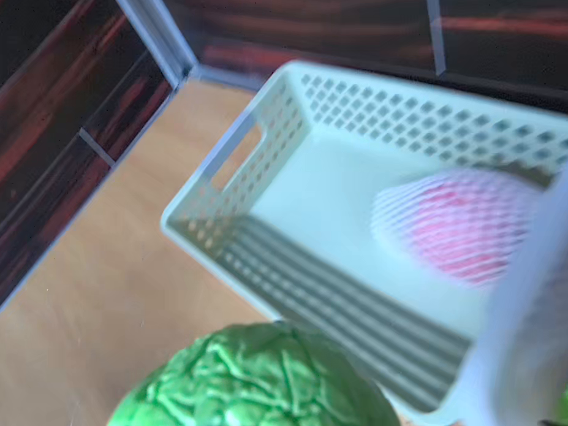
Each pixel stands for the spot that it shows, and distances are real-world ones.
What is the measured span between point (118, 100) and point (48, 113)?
0.375ft

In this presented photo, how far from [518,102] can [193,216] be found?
30.3 centimetres

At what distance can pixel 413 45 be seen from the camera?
0.403 m

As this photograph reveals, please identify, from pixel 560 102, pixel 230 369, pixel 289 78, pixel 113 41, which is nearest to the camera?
pixel 230 369

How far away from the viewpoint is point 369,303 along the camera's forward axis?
0.354m

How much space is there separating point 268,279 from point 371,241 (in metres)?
0.104

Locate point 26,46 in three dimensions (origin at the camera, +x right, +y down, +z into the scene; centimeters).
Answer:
(-35.7, -21.1, 56.3)

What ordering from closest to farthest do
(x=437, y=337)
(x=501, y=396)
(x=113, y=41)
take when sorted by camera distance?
(x=501, y=396) → (x=437, y=337) → (x=113, y=41)

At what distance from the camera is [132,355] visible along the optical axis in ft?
1.378

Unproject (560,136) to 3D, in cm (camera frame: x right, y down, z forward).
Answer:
(18.4, -4.5, 30.1)

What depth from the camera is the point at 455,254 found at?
297 millimetres

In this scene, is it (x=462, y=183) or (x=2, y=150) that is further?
(x=2, y=150)

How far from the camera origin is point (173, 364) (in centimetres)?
7.7

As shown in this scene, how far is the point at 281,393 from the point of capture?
0.227 feet

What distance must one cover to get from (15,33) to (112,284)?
34.5 cm

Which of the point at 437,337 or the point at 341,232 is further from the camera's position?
the point at 341,232

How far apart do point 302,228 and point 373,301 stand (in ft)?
0.348

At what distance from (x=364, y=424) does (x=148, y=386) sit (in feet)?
0.133

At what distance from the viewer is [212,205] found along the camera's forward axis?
1.371 ft

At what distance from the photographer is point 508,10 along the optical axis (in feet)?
1.083

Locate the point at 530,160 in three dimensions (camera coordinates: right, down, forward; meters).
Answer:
(0.181, -0.034, 0.329)

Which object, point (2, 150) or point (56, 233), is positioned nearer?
point (2, 150)

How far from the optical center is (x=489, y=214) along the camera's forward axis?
280 mm
